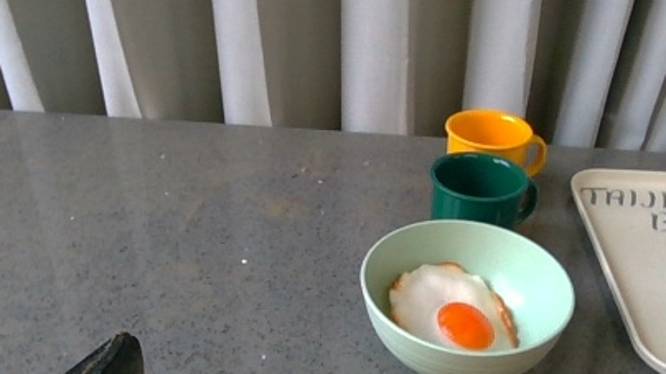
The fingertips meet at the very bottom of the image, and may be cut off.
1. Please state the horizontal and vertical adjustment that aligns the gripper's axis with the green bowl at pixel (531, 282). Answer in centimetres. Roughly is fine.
12 centimeters right, then 18 centimeters down
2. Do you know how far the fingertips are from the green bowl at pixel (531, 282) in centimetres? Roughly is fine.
~35 centimeters
